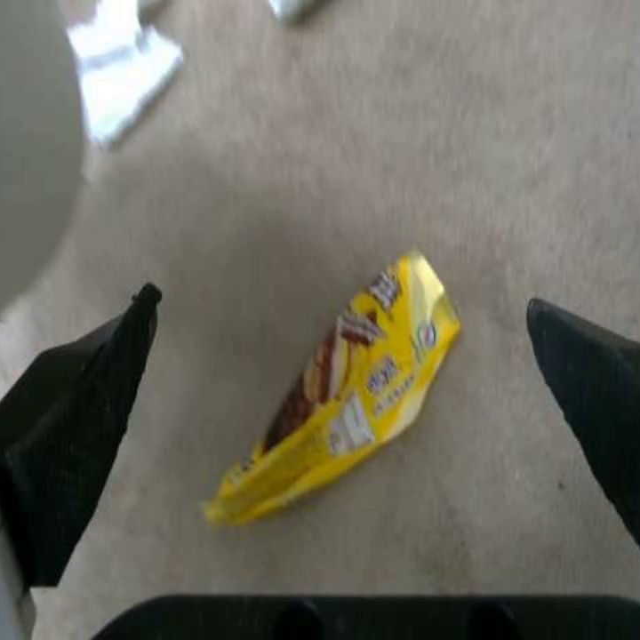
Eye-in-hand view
(1) Does a 100 millimetres opening suffice to grasp the yellow wrapper at (x=347, y=392) across its width?
Solution: yes
